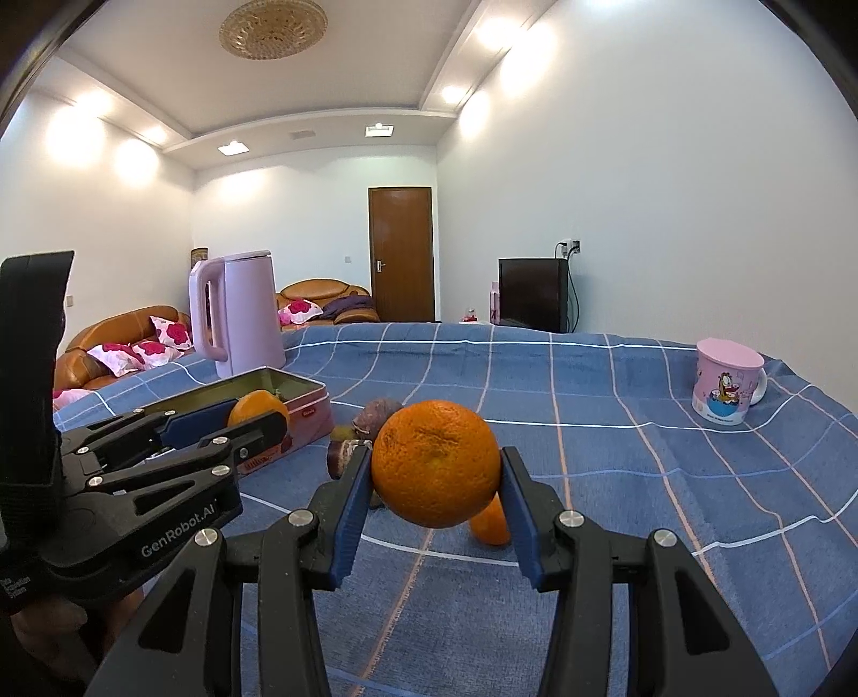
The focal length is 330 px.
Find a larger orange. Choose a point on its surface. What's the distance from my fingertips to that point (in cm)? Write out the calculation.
Where the fingertips would meet: at (435, 459), depth ~ 12.9 cm
Larger orange: at (436, 458), depth ~ 9.8 cm
Forward = object depth - fingertip depth = 9.8 - 12.9 = -3.1 cm
Right of the fingertips ~ 0.0 cm
Down from the fingertips ~ -0.9 cm
Straight-line distance = sqrt(forward**2 + right**2 + down**2) = sqrt((-3.1)**2 + 0.0**2 + (-0.9)**2) = 3.2 cm
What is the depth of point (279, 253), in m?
3.866
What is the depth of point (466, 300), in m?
3.483
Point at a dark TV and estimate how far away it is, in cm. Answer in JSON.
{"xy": [534, 286], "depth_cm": 179.3}
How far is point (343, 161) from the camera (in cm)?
374.2
